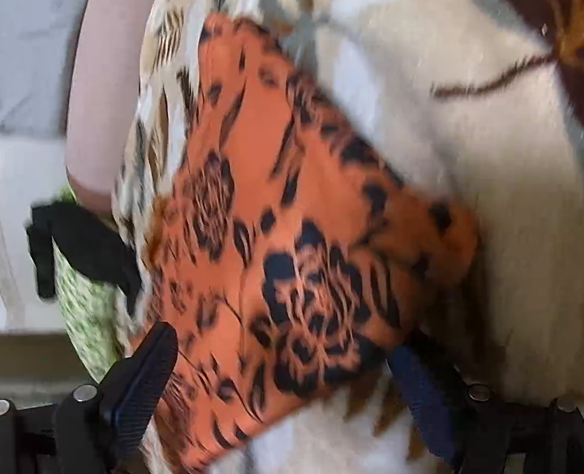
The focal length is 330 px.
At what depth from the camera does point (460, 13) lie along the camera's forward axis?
0.268 ft

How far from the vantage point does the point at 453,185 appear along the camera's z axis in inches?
3.87

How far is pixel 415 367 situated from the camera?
0.086 metres

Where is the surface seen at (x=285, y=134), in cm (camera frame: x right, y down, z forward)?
(-0.3, -4.4, 13.6)

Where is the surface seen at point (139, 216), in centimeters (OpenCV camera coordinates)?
(-30.8, -4.1, 61.5)

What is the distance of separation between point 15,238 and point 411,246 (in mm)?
1374

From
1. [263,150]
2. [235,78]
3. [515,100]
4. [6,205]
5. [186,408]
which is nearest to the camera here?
[515,100]

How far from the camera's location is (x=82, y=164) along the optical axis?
2.176ft

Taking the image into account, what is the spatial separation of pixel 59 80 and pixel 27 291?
1.023 metres

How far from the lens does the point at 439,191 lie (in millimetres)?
104

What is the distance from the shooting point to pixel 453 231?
8.2 cm

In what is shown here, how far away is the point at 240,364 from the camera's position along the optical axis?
16.7cm

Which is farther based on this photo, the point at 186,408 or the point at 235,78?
the point at 186,408

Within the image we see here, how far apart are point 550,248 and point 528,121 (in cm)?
3.6

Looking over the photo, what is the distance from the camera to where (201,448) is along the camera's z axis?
228 millimetres

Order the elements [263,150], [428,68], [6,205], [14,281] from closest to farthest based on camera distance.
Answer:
[428,68] < [263,150] < [6,205] < [14,281]

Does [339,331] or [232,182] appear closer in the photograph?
[339,331]

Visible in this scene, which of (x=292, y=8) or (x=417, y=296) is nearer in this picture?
(x=417, y=296)

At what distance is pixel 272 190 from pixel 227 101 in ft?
0.272

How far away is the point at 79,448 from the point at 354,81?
0.534 feet

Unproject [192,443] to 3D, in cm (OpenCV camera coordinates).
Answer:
(-8.6, 18.4, 24.1)

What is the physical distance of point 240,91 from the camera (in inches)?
6.72

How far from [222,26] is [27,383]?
1549 mm
